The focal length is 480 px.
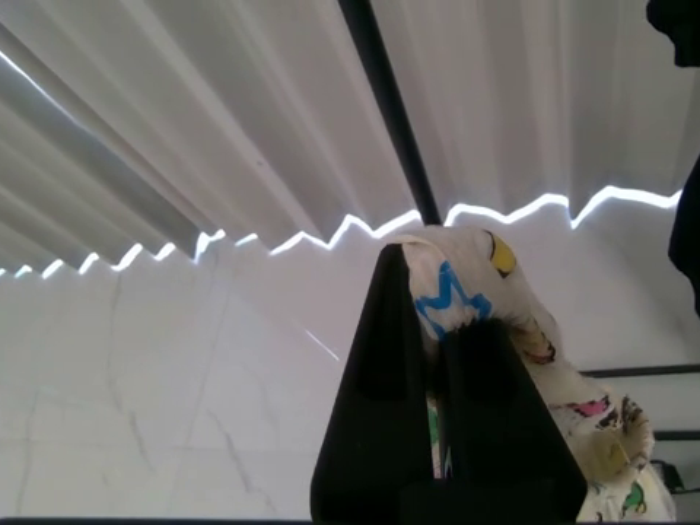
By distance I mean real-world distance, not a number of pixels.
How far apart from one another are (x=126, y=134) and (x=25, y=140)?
29.1cm

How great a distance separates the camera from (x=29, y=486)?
1.456 metres

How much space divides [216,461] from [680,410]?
1.127 metres

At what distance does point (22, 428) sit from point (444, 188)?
1545 millimetres

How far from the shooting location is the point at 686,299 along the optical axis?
1.061 metres

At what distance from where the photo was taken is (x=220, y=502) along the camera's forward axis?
1219mm

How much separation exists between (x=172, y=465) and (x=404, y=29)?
48.93 inches

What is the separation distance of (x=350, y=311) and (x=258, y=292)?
331 mm

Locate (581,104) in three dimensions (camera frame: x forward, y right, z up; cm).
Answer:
(103.2, 52.0, 35.5)

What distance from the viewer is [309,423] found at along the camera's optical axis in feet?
4.068

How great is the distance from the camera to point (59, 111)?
1240mm

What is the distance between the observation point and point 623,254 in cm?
116.7

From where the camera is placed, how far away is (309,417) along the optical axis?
125.0 centimetres

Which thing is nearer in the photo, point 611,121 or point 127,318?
point 611,121

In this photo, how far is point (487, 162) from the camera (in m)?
1.228

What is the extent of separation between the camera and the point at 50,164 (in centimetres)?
140.6

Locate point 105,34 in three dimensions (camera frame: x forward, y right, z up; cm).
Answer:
(100.9, -50.5, 47.4)

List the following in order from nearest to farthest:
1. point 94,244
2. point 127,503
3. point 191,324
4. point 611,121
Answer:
point 611,121
point 127,503
point 191,324
point 94,244

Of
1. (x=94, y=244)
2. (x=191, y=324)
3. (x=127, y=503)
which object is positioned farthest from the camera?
(x=94, y=244)

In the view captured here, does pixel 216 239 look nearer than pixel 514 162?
No

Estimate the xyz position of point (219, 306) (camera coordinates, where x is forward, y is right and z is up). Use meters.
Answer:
(1.544, -0.415, -0.144)

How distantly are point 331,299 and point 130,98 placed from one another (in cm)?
73.4

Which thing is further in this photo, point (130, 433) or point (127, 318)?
point (127, 318)
